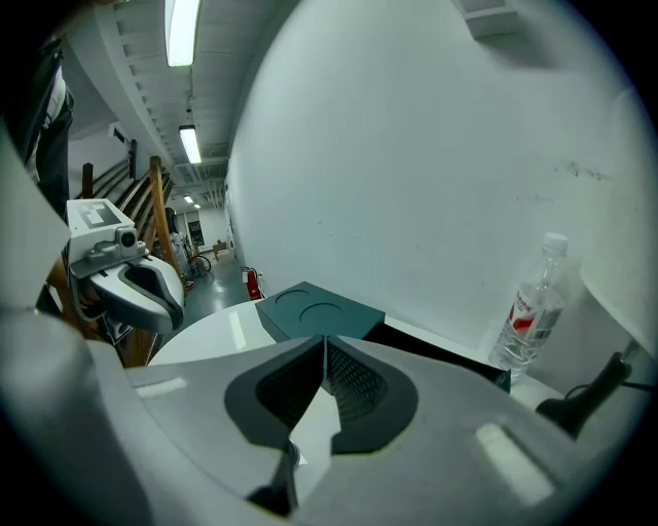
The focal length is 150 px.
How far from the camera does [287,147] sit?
53.0 centimetres

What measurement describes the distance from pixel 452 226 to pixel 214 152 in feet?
11.783

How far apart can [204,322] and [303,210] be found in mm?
500

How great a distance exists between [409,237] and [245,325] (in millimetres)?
438

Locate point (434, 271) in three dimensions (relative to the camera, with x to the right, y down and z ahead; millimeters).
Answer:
(191, 18, 240)

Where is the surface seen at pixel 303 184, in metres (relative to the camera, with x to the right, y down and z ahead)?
(-0.076, -0.271, 0.508)

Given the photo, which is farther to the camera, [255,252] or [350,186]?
[255,252]

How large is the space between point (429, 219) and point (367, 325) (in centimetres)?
20.4

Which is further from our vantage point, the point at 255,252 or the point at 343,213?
the point at 255,252

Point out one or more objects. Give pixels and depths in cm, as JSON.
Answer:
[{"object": "lid", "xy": [319, 309], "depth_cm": 29.9}]

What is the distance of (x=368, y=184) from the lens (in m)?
0.303

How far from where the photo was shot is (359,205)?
0.342 metres

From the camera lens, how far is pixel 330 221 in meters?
0.446

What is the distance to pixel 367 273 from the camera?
0.381 m

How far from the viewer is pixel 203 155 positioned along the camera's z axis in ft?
6.798

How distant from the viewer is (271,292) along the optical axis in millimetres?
1424

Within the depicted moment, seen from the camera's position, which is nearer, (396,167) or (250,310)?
(396,167)

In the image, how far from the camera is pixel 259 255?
56.17 inches
